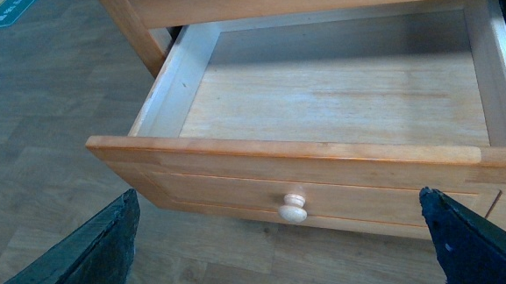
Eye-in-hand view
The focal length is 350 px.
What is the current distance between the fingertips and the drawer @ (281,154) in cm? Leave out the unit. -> 15.2
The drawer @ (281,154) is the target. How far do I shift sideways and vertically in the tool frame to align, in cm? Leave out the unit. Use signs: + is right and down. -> 1.7, 7.8
